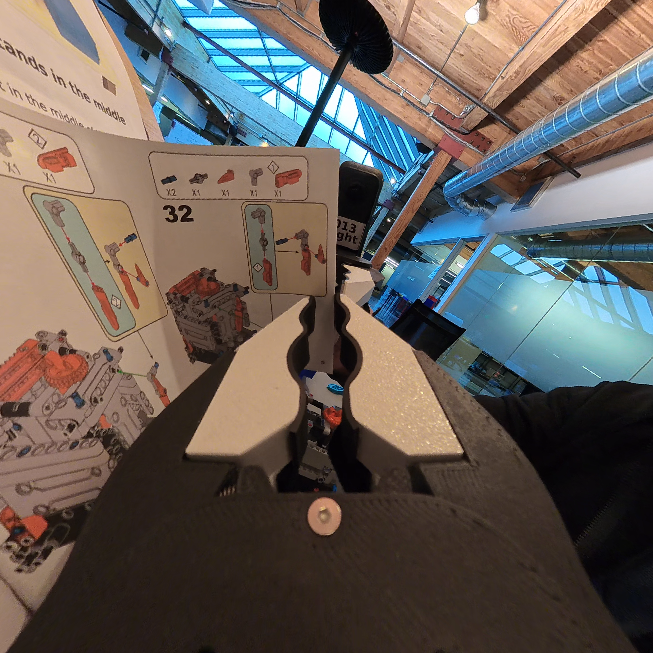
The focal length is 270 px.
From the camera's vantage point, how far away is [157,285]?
0.12 m

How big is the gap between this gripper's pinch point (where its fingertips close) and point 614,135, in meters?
4.32

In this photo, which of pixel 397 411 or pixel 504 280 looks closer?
pixel 397 411

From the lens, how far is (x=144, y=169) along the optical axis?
11.4 centimetres

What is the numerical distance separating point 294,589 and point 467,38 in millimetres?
4310

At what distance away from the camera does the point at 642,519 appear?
0.29 m

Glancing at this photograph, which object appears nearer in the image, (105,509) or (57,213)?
(105,509)

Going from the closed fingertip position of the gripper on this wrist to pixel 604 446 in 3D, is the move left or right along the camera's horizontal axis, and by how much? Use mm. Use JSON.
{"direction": "right", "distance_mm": 354}

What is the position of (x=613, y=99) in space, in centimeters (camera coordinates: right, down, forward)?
(175.3, -139.1, 167.6)

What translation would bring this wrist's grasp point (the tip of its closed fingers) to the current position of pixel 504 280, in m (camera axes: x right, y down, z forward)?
(2.187, -0.555, 3.214)

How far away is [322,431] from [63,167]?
30.9 centimetres

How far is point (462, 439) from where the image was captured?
6.6cm

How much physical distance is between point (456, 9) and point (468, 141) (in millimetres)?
1392

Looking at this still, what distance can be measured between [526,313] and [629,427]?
2918 millimetres

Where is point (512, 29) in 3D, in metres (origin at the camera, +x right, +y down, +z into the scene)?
(1.684, -2.694, 2.482)

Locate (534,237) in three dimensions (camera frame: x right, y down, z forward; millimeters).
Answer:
(2494, -1061, 3280)

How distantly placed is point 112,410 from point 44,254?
0.05m

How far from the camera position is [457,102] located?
358.8 centimetres

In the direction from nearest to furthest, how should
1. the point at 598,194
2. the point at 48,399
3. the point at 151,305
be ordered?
the point at 48,399
the point at 151,305
the point at 598,194

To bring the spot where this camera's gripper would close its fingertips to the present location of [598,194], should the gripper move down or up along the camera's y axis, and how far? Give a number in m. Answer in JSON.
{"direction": "up", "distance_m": 1.229}

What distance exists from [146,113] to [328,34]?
5.891 feet

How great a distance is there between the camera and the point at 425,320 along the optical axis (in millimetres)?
2008

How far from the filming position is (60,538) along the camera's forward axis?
60mm

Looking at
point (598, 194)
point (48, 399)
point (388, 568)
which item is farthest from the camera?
point (598, 194)

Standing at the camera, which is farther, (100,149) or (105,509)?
(100,149)

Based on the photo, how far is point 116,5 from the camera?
177.59 inches

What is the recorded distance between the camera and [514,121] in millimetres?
3366
